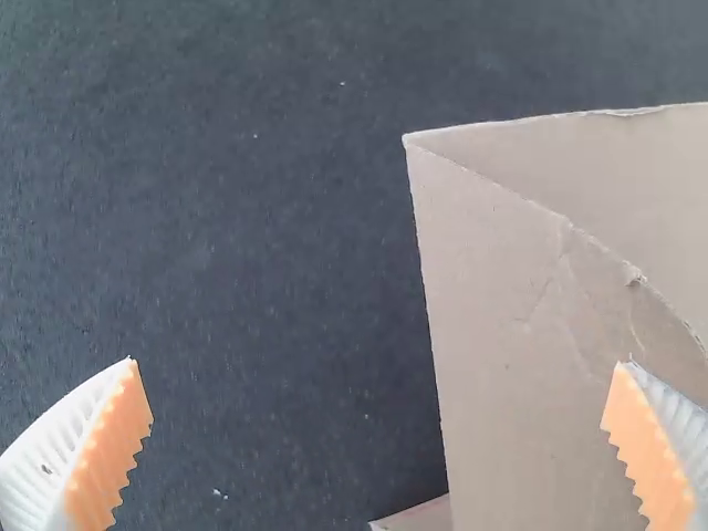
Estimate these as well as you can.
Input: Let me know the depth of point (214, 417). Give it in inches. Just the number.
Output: 10.1
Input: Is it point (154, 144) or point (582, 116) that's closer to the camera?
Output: point (154, 144)
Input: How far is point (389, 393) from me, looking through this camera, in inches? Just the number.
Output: 11.1
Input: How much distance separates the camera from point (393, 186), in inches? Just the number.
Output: 12.5
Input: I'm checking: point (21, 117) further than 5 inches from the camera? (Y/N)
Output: Y
